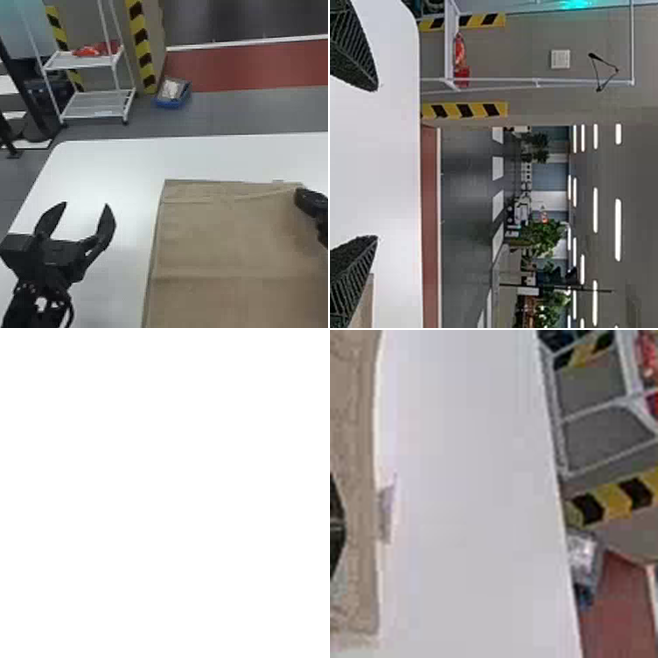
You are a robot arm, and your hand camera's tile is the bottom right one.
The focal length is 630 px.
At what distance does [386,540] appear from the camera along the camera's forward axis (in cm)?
28.3

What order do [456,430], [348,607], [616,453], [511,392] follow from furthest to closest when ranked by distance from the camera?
[616,453], [511,392], [456,430], [348,607]

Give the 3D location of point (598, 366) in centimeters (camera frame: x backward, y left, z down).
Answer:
(-241.1, -40.4, -48.7)

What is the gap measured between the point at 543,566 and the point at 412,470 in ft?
0.399

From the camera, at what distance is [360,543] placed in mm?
263

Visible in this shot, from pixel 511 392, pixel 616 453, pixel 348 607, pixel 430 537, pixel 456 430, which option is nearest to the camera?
pixel 348 607

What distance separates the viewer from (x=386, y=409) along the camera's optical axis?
314mm

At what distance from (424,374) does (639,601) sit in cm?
261.1

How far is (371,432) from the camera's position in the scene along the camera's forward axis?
29.1cm

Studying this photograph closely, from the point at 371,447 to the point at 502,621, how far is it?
119 millimetres

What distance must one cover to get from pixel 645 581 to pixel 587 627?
0.791 metres

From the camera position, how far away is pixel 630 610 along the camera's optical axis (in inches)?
105.60

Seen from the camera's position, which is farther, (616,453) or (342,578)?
(616,453)

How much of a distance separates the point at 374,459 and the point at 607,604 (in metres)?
2.320

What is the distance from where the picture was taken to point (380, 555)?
0.911ft

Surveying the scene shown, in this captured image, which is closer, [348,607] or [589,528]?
[348,607]

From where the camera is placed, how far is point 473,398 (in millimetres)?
389

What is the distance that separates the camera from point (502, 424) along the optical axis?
0.409 meters

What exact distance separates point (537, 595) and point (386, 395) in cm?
14.8

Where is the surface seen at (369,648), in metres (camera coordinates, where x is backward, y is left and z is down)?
(-0.256, 0.050, 0.062)

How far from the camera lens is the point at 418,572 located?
0.969ft

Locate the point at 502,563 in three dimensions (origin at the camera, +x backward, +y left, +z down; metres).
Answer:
(-0.358, -0.006, 0.040)
